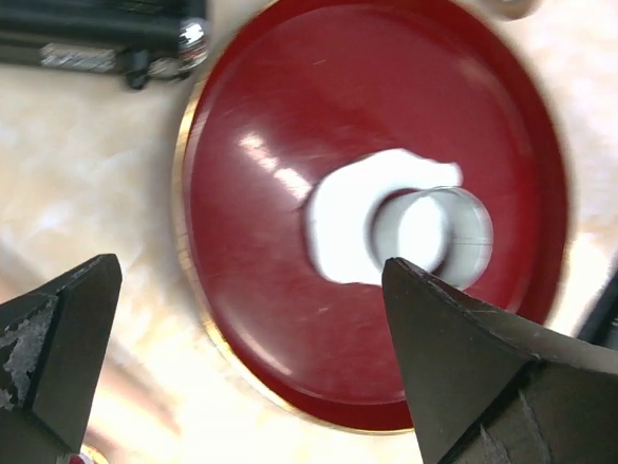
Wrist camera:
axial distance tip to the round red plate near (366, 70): 20 cm
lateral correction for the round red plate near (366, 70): right
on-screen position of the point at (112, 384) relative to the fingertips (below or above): below
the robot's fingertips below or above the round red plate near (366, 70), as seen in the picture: below
